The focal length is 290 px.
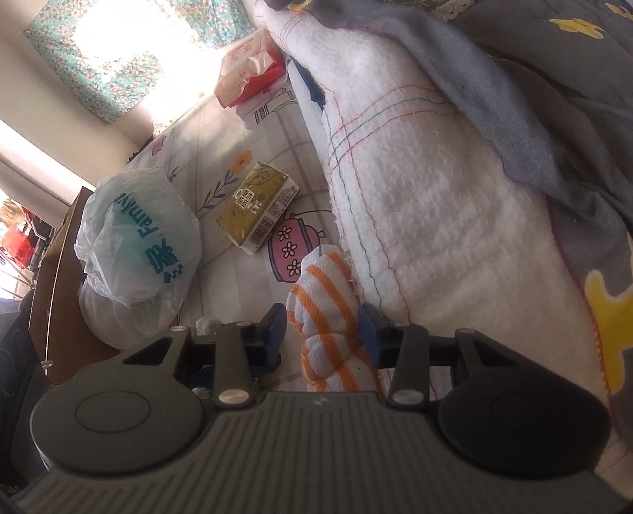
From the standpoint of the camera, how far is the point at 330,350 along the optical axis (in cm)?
15.0

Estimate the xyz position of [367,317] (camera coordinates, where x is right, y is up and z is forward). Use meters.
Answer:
(0.017, -0.029, 0.111)

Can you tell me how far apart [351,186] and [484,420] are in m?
0.149

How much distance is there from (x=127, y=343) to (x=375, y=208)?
12.65 inches

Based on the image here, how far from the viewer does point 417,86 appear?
0.173 m

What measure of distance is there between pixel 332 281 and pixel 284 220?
0.358 feet

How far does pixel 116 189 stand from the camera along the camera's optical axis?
12.00 inches

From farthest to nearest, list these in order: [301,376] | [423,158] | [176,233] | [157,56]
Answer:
[157,56] > [176,233] > [301,376] > [423,158]

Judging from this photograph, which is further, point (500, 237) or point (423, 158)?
point (423, 158)

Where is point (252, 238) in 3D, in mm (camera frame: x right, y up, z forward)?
(-59, 3, 250)

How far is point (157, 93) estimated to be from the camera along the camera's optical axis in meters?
1.523

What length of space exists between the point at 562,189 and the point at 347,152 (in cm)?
13.3

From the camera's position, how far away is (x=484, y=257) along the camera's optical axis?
0.426 ft

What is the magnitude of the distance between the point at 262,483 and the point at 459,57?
228 mm

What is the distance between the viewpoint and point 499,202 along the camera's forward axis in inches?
5.34

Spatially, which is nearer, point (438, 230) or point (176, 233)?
point (438, 230)

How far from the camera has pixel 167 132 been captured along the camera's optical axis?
0.574 metres

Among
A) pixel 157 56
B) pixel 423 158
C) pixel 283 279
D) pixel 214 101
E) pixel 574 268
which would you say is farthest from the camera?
pixel 157 56

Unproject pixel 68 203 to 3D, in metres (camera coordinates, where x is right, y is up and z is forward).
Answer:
(-1.572, 0.240, 1.330)

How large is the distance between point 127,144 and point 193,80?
66.9 cm

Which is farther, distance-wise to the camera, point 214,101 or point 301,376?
point 214,101

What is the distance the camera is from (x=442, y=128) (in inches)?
6.38

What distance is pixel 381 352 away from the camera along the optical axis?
9.0 cm
